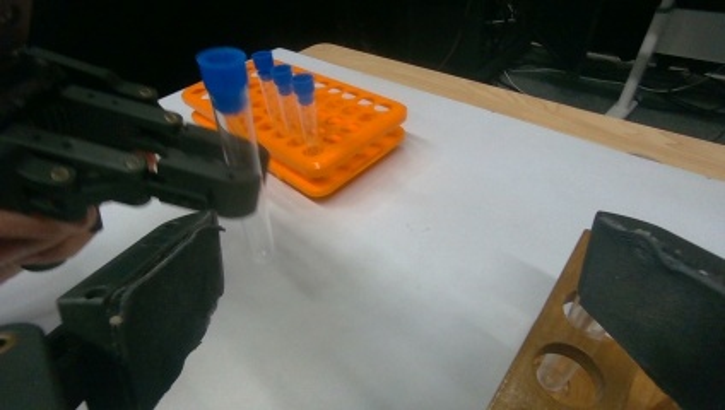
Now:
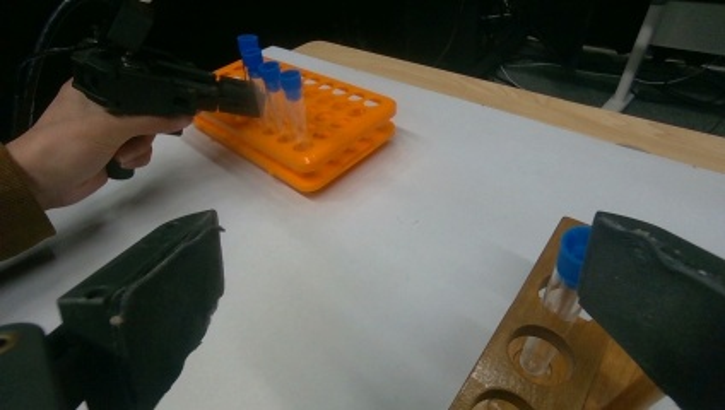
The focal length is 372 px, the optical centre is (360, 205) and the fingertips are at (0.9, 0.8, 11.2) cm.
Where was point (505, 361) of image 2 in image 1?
[531, 380]
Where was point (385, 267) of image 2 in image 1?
[396, 275]
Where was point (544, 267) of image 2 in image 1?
[568, 281]
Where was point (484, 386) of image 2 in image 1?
[511, 407]
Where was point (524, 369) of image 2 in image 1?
[542, 386]
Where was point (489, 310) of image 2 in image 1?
[504, 322]
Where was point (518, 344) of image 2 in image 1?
[539, 360]
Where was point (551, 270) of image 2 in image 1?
[575, 285]
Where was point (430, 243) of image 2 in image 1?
[441, 251]
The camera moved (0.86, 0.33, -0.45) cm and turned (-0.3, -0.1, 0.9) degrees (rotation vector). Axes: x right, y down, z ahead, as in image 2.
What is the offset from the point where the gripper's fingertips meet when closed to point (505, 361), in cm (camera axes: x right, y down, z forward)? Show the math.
Match in image 1: (531, 380)
Lens distortion: small
Without the rotation = (531, 380) rotated by (0.3, 0.1, -0.9) degrees = (534, 375)
Parallax in x = 534 − 505 = 29 px
Pixels from centre = 534 − 360 = 174 px
Depth = (focal length × move right − pixels from centre × move ahead) / parallax = (372 × 0.86 − 174 × (-0.45)) / 29 = (319.92 − (-78.3)) / 29 = 398.22 / 29 = 13.7 cm
Right of the camera = (x − centre x) × depth / focal length = (505 − 360) × 13.7 / 372 = 5.3 cm
Down from the camera = (y − centre y) × depth / focal length = (361 − 205) × 13.7 / 372 = 5.7 cm
Offset = (right, down, depth) − fingertips = (5.3, 5.7, 13.7) − (0.9, 0.8, 11.2) = (4.4, 4.9, 2.5) cm
If I closed now, would that point be between the fingertips? no
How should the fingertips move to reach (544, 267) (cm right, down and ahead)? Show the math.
Match in image 1: (568, 281)
Lens distortion: small
Without the rotation = (568, 281) rotated by (0.3, 0.1, -0.9) degrees = (570, 276)
Parallax in x = 570 − 544 = 26 px
Pixels from centre = 570 − 360 = 210 px
Depth = (focal length × move right − pixels from centre × move ahead) / parallax = (372 × 0.86 − 210 × (-0.45)) / 26 = (319.92 − (-94.5)) / 26 = 414.42 / 26 = 15.9 cm
Right of the camera = (x − centre x) × depth / focal length = (544 − 360) × 15.9 / 372 = 7.9 cm
Down from the camera = (y − centre y) × depth / focal length = (267 − 205) × 15.9 / 372 = 2.7 cm
Offset = (right, down, depth) − fingertips = (7.9, 2.7, 15.9) − (0.9, 0.8, 11.2) = (7.0, 1.9, 4.7) cm
If I closed now, would that point be between the fingertips? no
